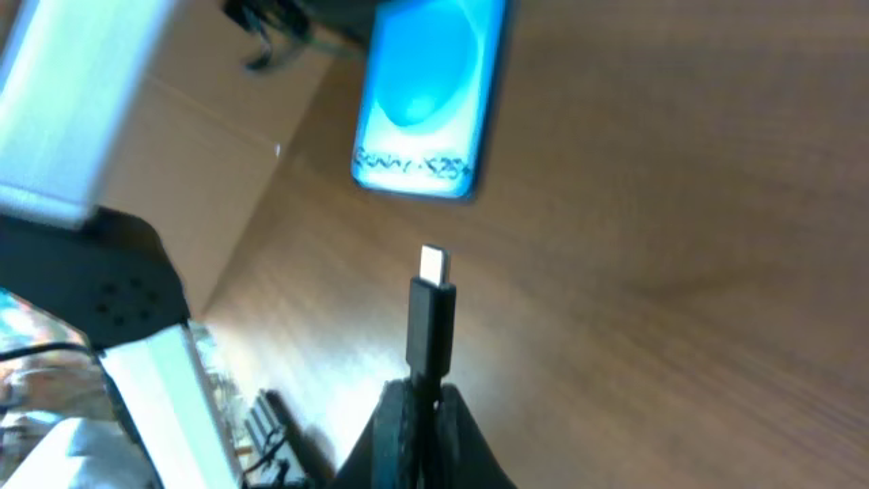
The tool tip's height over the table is 30.4 cm.
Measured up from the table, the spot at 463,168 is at 26.3 cm.
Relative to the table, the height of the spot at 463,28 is 27.4 cm.
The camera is 38.2 cm above the table.
